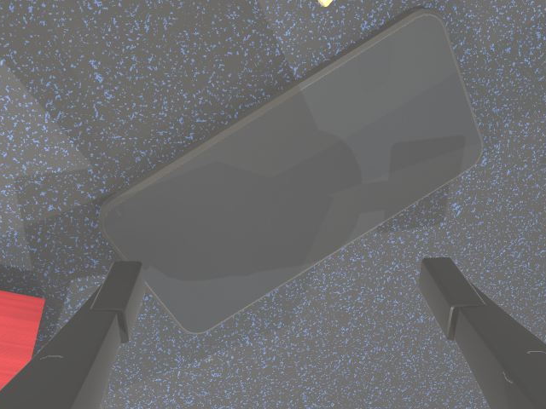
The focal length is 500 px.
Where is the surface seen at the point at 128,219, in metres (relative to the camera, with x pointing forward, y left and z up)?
(0.179, 0.053, -0.005)

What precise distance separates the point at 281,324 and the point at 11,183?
0.417 ft

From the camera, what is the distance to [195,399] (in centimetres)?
23.0

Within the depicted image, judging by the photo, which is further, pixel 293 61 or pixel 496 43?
pixel 496 43

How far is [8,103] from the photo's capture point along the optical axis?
0.161 meters

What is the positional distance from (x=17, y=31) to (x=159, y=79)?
0.153 ft

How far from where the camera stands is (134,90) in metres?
0.170

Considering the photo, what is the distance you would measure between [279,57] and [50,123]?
0.083 metres

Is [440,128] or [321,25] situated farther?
[440,128]

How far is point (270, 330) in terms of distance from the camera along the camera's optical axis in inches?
8.92

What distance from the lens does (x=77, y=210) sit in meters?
0.181

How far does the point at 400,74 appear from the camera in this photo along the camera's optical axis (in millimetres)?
187

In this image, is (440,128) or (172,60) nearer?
(172,60)

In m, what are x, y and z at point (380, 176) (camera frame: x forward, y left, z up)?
(0.202, -0.043, 0.011)

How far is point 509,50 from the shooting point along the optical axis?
0.206 meters

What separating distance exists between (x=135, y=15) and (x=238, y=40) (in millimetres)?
36

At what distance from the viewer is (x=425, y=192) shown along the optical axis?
21.1cm
